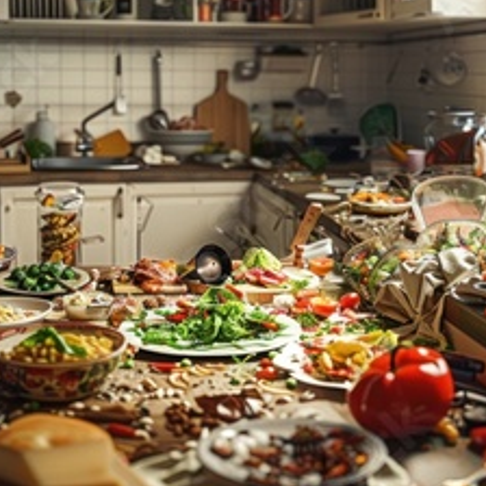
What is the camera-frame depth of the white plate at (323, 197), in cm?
382.4
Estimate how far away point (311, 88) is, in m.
5.281
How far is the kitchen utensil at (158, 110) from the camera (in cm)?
508.2
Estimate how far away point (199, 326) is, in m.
2.033
